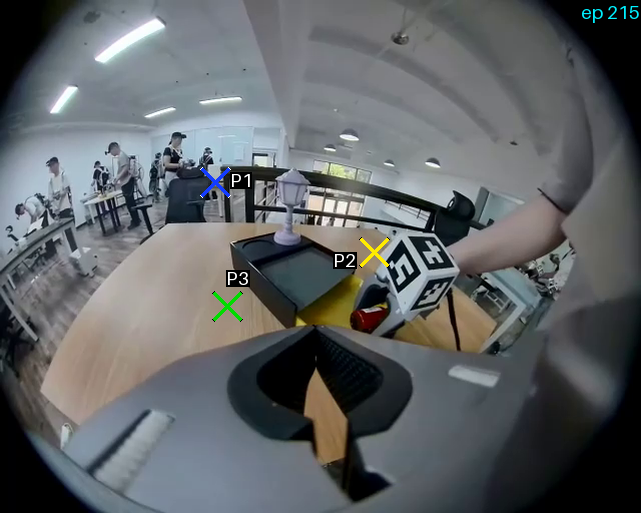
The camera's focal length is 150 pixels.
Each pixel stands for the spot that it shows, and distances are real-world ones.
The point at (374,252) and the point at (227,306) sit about 58.2cm from each other.
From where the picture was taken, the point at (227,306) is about 28.5cm away.
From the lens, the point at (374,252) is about 64.6cm away.
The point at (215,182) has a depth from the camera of 203.3cm.
